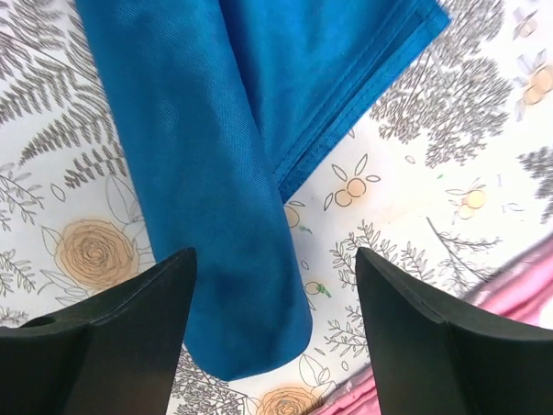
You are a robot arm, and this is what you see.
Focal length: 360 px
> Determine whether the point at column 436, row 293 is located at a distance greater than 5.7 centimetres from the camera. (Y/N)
Y
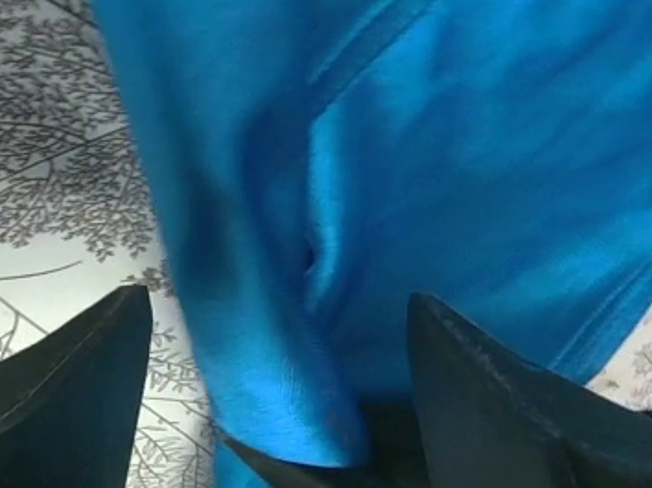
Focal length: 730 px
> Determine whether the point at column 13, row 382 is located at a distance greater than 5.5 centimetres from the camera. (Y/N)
Y
